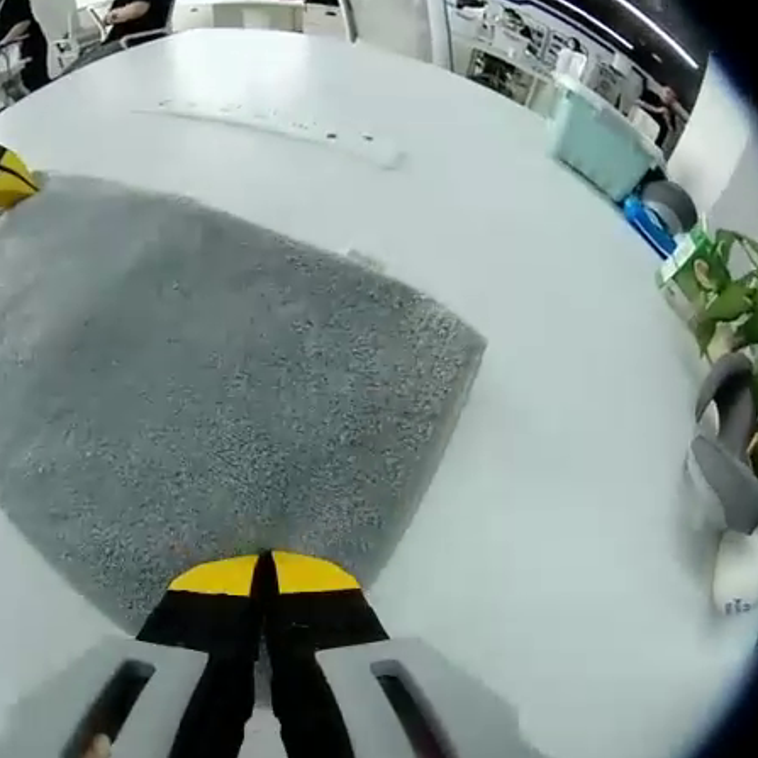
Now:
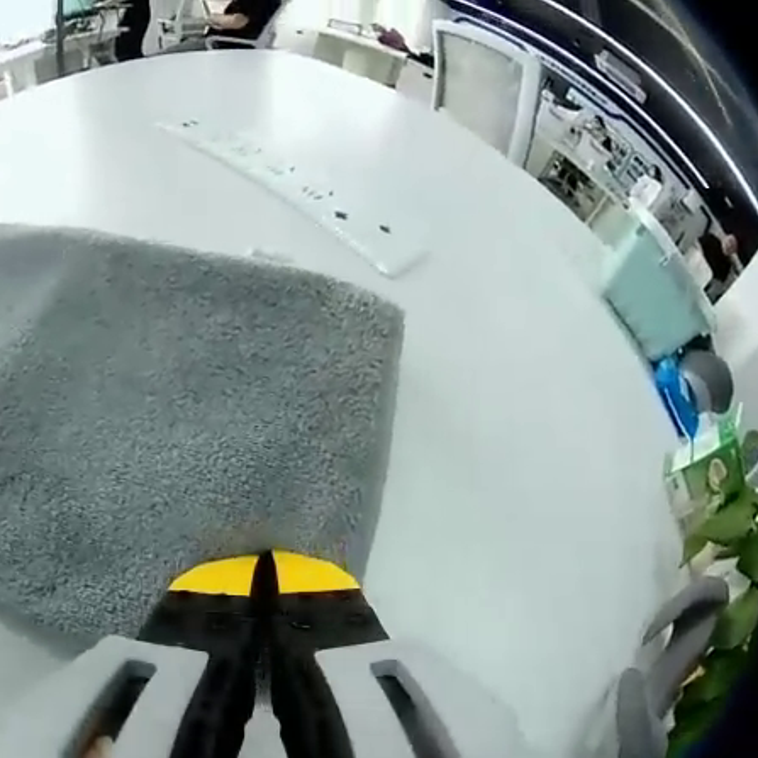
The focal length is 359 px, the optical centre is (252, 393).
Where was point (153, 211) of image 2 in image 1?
[182, 164]
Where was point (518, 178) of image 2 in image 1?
[453, 81]
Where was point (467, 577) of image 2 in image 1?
[536, 356]
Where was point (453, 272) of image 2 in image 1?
[431, 158]
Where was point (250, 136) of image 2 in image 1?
[226, 98]
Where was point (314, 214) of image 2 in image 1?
[311, 138]
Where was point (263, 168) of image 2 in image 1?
[252, 117]
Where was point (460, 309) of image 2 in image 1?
[448, 181]
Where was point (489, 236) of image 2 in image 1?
[447, 129]
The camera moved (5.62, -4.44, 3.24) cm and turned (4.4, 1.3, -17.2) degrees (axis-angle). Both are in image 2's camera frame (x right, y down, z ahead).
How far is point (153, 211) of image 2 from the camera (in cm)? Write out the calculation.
In image 1: (182, 164)
Lens distortion: too large to triangulate
Depth by eye: about 20.4 cm
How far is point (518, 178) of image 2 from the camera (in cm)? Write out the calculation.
In image 1: (453, 81)
Lens distortion: too large to triangulate
Depth by eye: about 39.4 cm
